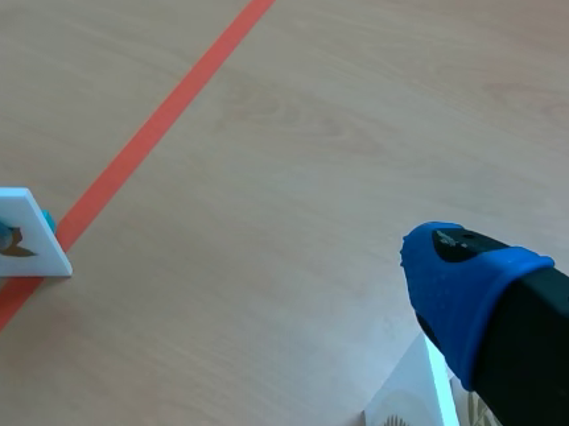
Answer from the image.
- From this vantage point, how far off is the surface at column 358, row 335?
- ~319 mm
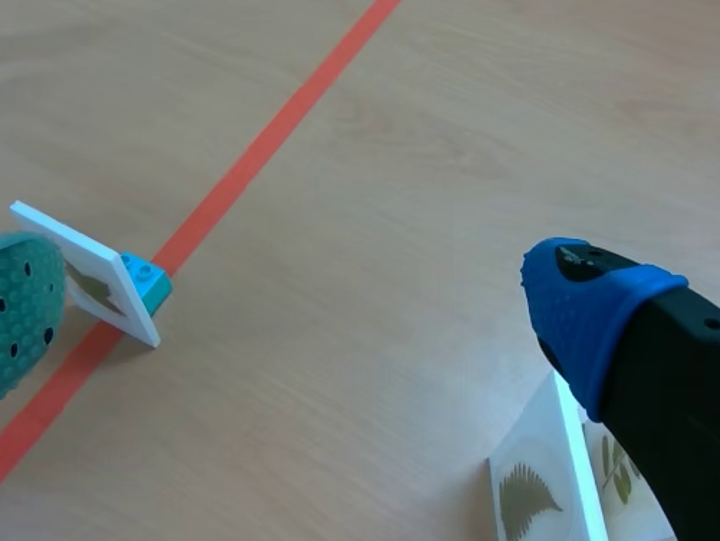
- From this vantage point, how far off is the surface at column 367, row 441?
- ~304 mm
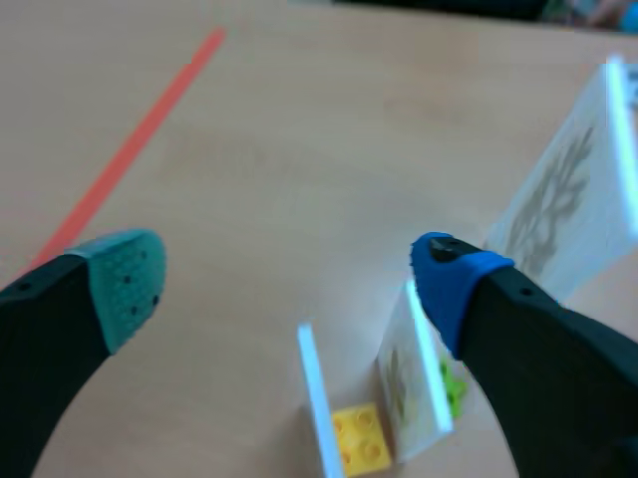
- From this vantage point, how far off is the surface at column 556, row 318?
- ~71 mm
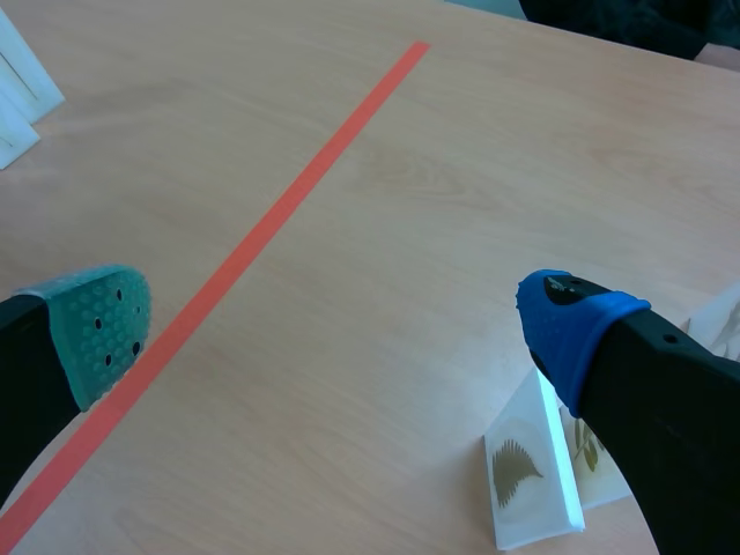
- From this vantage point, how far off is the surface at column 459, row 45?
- ~527 mm
